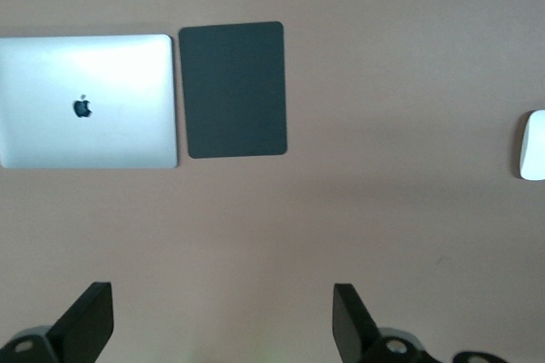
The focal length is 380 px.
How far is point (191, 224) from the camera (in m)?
0.65
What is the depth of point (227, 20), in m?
0.57
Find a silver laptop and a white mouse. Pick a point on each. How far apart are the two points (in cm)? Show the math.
Silver laptop: at (80, 101), depth ≈ 60.4 cm
White mouse: at (536, 152), depth ≈ 57.9 cm
Gap in the image plane ≈ 72.4 cm
Depth gap = 60.4 - 57.9 = 2.5 cm
Total distance = √(gap in the image plane² + depth gap²) = √(72.4² + 2.5²) = 72.4 cm
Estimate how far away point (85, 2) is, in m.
0.58
